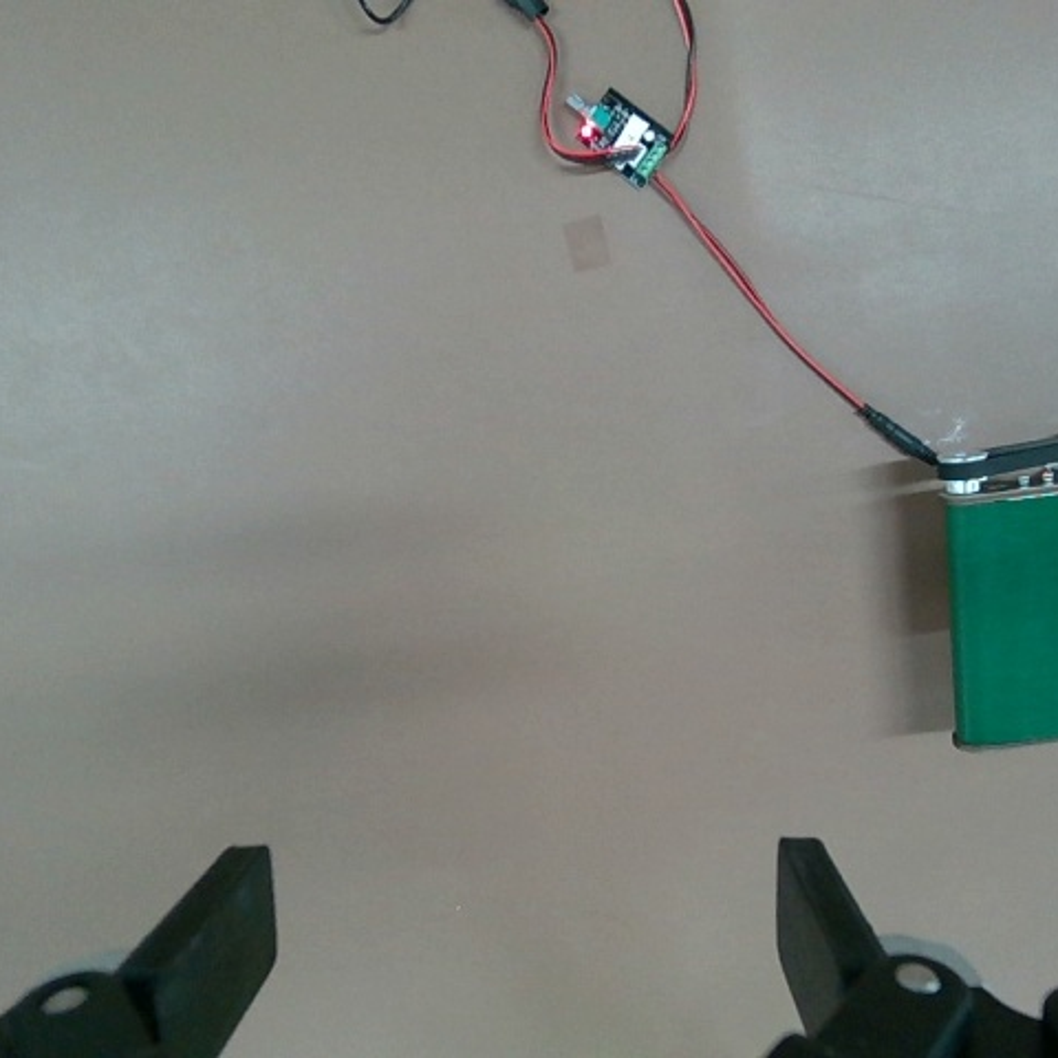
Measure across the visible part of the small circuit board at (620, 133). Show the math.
Real size ≈ 6.4 cm
Opposite edges: (574, 95), (657, 164)
Size in the image = √((657 - 574)² + (164 - 95)²) = 108 px
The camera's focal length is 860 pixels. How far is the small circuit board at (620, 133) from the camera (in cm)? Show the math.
Depth = focal length × real size / size in the image = 860 × 6.4 / 108 = 51.0 cm
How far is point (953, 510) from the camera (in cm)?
48.6
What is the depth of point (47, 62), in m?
0.506
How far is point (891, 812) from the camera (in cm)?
59.7
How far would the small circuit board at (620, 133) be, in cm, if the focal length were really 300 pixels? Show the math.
Depth = focal length × real size / size in the image = 300 × 6.4 / 108 = 17.8 cm
